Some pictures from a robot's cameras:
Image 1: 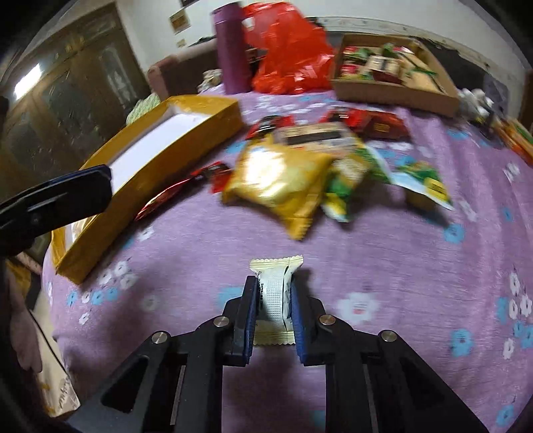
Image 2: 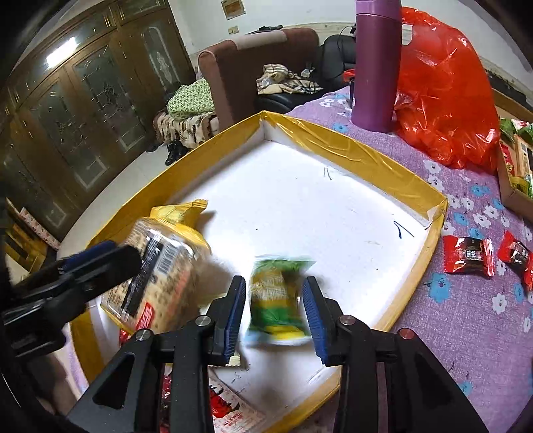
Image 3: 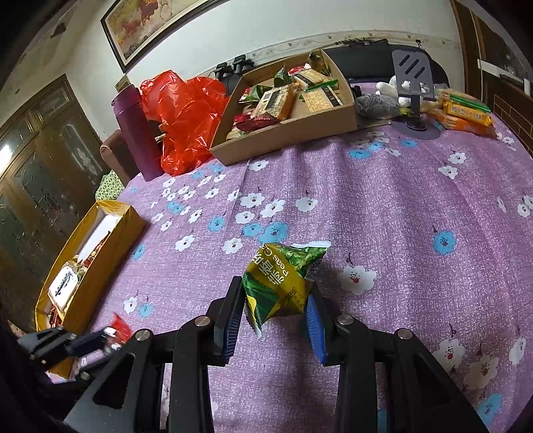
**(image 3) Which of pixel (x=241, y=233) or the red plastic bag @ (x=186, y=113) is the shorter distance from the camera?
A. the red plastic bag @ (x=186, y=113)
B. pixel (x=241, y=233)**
B. pixel (x=241, y=233)

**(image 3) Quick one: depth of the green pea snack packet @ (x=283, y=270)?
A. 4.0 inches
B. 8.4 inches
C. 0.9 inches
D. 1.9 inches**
A. 4.0 inches

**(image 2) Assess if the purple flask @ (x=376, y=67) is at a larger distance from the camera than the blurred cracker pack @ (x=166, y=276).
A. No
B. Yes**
B. Yes

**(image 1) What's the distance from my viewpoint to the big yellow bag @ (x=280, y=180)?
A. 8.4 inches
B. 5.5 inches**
B. 5.5 inches

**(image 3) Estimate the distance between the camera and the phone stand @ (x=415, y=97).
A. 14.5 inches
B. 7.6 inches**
B. 7.6 inches

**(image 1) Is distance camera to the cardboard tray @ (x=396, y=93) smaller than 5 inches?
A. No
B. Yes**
A. No

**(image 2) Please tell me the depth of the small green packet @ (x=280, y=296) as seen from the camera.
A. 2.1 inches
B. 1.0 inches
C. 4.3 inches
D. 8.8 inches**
C. 4.3 inches

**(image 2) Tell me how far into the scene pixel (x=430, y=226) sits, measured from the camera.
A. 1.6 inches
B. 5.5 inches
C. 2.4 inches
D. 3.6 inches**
B. 5.5 inches

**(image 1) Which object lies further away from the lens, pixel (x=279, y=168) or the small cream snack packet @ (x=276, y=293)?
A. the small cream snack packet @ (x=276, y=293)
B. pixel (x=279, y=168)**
B. pixel (x=279, y=168)

